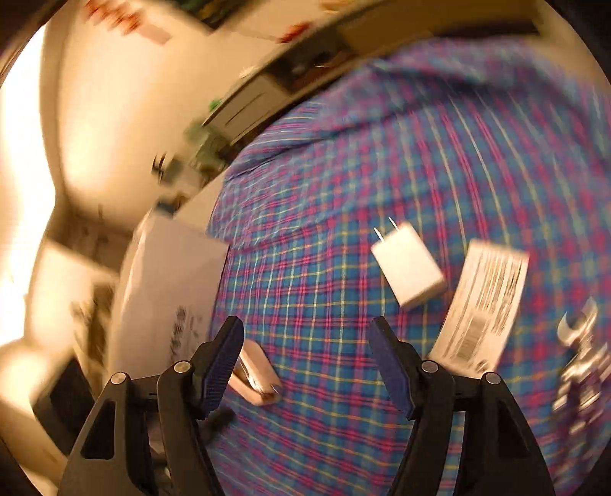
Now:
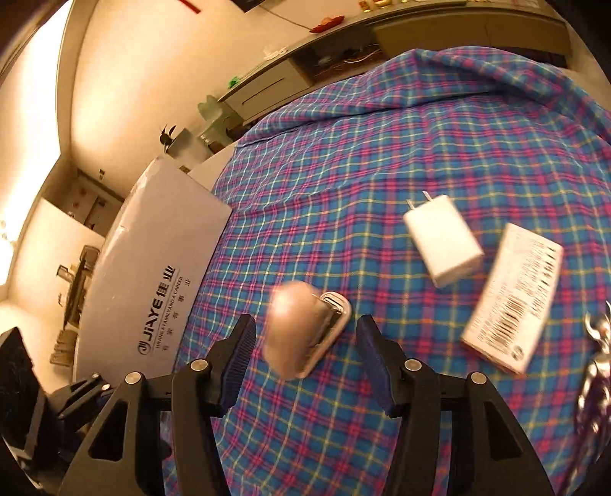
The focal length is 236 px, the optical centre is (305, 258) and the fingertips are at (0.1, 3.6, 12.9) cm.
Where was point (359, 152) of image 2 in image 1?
[332, 179]
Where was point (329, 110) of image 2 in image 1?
[301, 136]
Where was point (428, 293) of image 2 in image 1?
[401, 315]
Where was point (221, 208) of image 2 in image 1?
[217, 247]
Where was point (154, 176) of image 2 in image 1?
[151, 232]
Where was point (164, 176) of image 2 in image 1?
[160, 229]
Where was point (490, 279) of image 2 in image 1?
[454, 299]
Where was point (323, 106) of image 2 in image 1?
[295, 133]
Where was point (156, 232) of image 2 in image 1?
[163, 280]
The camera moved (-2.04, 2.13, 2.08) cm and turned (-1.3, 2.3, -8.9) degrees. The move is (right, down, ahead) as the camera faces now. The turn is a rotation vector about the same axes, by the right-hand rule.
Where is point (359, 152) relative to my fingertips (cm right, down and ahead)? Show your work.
In image 1: (332, 179)
Lens distortion: too large to triangulate
Depth: about 19.9 cm
Right of the camera: about 5.0 cm
Down from the camera: about -9.9 cm
From the fingertips = (right, down, depth) - fingertips = (5.0, -9.9, 19.9) - (0.1, 3.6, 12.9) = (4.9, -13.5, 7.0) cm
Between the fingers? no
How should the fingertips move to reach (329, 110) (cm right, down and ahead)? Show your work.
In image 1: (301, 136)
Lens distortion: too large to triangulate
Depth: about 24.0 cm
Right of the camera: about 2.9 cm
Down from the camera: about -17.8 cm
From the fingertips = (right, down, depth) - fingertips = (2.9, -17.8, 24.0) - (0.1, 3.6, 12.9) = (2.8, -21.4, 11.1) cm
Between the fingers? no
